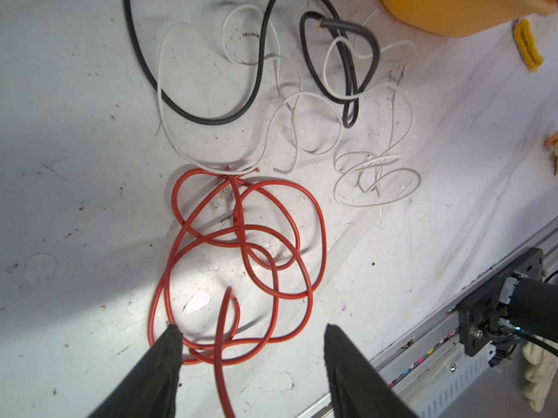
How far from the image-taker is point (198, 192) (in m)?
0.14

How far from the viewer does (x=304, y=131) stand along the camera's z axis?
17.4cm

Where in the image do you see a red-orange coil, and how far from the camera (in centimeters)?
[243, 238], 14.3 centimeters

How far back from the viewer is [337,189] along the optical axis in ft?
0.64

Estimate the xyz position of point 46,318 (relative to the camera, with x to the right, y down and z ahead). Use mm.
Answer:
(-119, 53, 110)

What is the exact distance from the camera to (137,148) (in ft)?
0.40

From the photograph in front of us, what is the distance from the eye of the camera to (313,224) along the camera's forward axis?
0.613ft

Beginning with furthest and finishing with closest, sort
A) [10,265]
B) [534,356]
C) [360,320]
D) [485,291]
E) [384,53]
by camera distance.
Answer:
[534,356] > [485,291] > [360,320] > [384,53] > [10,265]

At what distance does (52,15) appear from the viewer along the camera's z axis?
0.325 feet

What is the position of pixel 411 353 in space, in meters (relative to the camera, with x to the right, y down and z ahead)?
(0.143, 0.148, 0.275)

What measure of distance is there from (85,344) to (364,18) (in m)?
0.28

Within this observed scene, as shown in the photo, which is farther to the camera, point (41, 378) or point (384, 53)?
point (384, 53)

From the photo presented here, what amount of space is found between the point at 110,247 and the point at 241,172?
0.275 ft

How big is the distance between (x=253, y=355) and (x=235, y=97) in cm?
16.4

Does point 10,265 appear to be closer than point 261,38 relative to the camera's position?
Yes

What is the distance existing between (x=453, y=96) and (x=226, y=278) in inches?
10.97

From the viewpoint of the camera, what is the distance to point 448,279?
11.36 inches

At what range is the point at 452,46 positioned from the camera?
0.25 metres
